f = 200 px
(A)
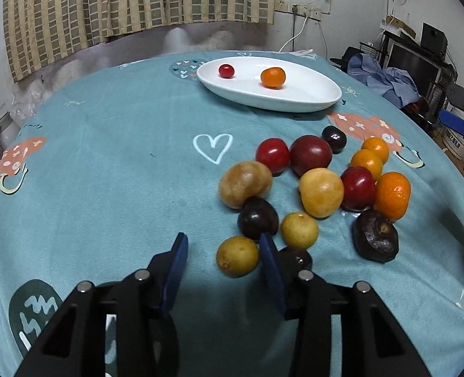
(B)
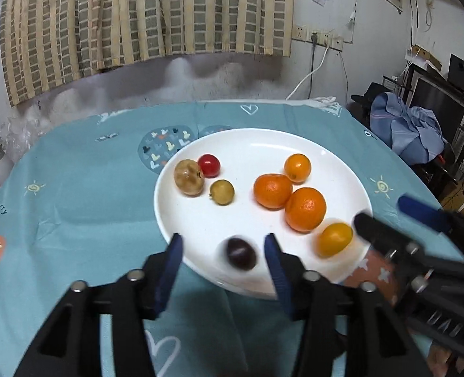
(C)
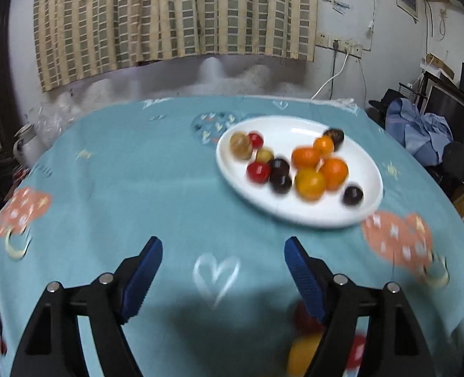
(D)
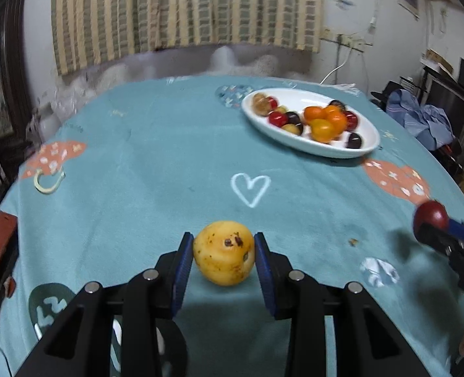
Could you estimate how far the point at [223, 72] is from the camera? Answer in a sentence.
That's 95.5 cm.

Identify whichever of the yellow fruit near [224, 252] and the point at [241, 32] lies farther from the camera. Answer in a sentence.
The point at [241, 32], it's more distant.

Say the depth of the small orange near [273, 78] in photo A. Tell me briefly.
29.8 cm from the camera.

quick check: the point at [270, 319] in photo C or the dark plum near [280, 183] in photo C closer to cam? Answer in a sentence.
It looks like the point at [270, 319] in photo C is nearer.

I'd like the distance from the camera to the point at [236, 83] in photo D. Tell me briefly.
Around 48.1 cm.

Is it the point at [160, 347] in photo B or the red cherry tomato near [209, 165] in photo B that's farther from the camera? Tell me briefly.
the red cherry tomato near [209, 165] in photo B

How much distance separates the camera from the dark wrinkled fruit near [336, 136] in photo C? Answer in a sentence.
It's roughly 31.2 cm from the lens.

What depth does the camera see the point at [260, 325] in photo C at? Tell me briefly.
Close to 14.2 cm.

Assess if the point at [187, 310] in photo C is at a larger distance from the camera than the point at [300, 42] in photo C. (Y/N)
N.

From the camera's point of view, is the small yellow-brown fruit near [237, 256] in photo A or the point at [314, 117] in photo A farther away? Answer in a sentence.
The more distant is the point at [314, 117] in photo A.

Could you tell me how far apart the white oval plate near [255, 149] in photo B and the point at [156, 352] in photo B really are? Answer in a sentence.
That's roughly 28.7 cm.

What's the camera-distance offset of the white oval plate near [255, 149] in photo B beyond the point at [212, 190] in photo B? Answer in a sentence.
The white oval plate near [255, 149] in photo B sits 8.2 cm further back.

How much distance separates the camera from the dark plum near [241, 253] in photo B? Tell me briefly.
16.1 cm from the camera.

